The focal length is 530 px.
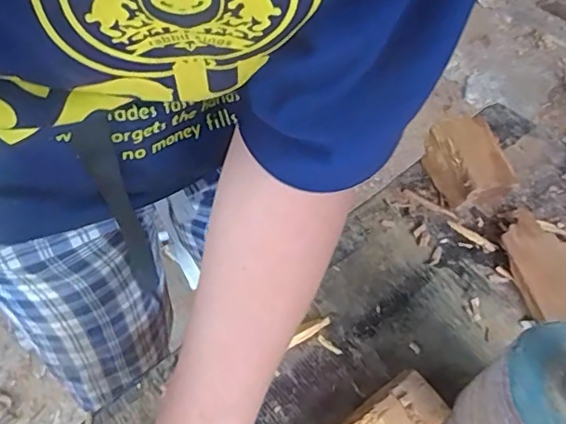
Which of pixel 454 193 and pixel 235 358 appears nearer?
pixel 235 358

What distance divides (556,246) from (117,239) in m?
0.458

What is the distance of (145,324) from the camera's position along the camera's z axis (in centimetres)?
59.2

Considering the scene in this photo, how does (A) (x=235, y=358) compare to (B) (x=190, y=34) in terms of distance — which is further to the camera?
(A) (x=235, y=358)

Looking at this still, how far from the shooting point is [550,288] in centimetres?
54.9

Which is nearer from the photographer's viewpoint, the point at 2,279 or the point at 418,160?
the point at 2,279

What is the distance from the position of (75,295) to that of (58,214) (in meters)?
0.129

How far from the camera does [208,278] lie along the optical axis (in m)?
0.311

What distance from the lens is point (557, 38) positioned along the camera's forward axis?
182.9cm

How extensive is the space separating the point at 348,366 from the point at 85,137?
32.6 centimetres

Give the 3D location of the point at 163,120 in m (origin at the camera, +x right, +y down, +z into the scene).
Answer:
(-0.078, -0.061, 0.342)

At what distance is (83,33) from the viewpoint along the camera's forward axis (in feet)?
0.537

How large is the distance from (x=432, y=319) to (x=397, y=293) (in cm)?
4.2

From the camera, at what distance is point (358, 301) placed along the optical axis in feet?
1.820

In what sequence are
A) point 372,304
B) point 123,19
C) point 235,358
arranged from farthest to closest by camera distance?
point 372,304
point 235,358
point 123,19

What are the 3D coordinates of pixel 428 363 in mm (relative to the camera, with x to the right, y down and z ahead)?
(138, 141, 521)

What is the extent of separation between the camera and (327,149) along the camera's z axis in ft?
0.820

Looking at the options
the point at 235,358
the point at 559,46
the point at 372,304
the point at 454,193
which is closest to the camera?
the point at 235,358

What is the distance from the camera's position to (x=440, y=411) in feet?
1.533

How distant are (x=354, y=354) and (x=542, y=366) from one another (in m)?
0.191

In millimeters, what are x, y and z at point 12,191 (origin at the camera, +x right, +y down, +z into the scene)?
(-181, -15, 354)

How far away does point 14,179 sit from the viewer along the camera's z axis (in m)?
0.347

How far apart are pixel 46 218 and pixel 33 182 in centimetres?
3.6
